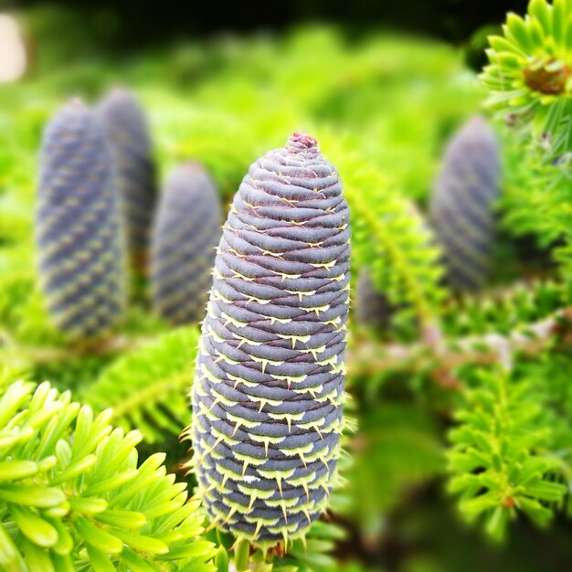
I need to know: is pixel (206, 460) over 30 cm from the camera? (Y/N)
N
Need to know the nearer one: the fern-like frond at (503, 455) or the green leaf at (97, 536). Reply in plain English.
Of the fern-like frond at (503, 455) and the green leaf at (97, 536), the shallower in depth is the green leaf.
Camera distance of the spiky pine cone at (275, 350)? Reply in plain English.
The spiky pine cone at (275, 350) appears at a camera distance of 14.7 cm.
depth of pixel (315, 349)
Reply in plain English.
Pixel (315, 349) sits 14.7 cm from the camera.
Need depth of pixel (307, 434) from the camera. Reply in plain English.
The distance from the camera to pixel (307, 434) comes out to 15.2 cm.
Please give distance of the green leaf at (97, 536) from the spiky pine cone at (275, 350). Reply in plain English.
The real-world distance between the green leaf at (97, 536) and the spiky pine cone at (275, 350) is approximately 3.9 cm.
